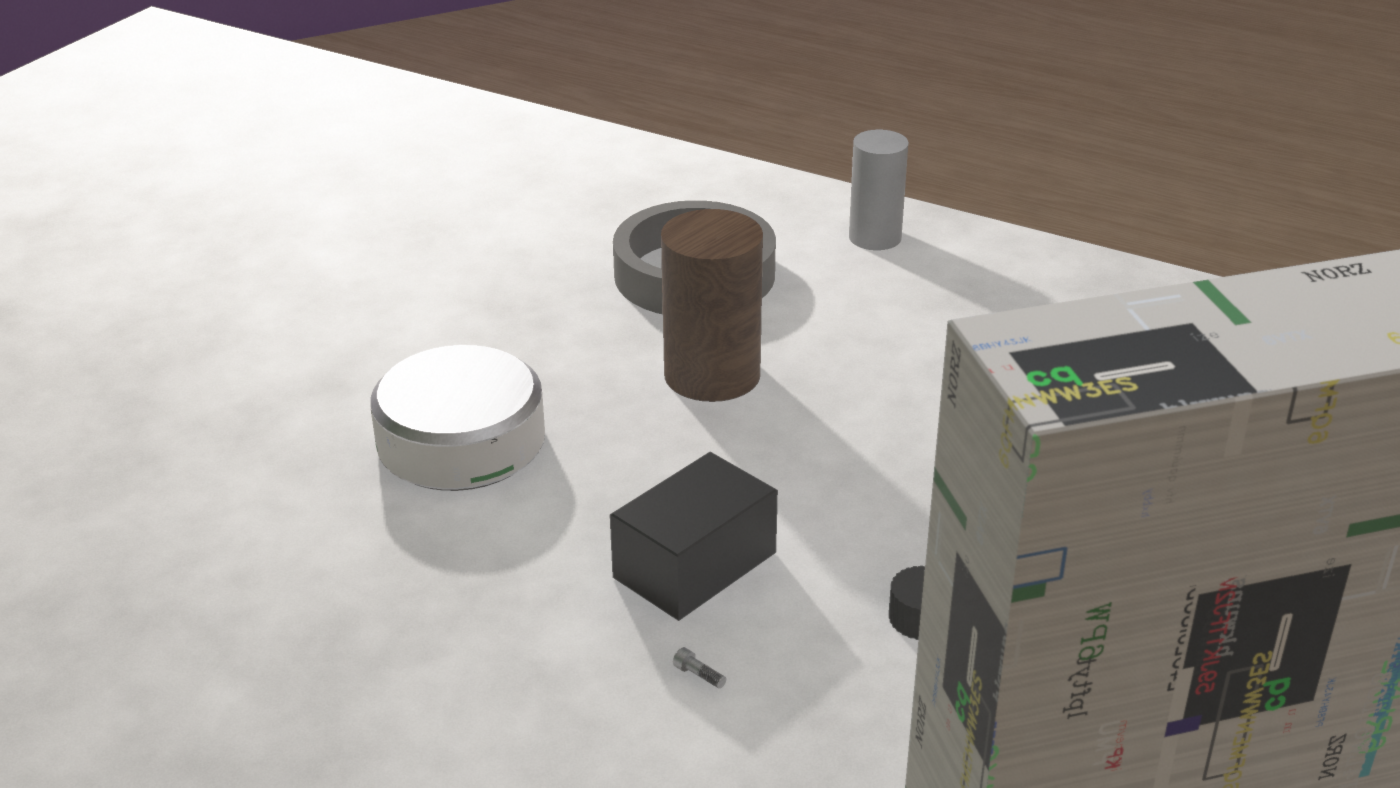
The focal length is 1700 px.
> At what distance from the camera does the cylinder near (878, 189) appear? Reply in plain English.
About 99.9 cm.
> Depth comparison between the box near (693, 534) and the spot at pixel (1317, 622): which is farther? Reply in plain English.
The more distant is the box near (693, 534).
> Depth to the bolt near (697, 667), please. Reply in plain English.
It's 72.1 cm away.
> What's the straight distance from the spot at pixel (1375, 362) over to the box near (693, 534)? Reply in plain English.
About 37.4 cm, straight-line.
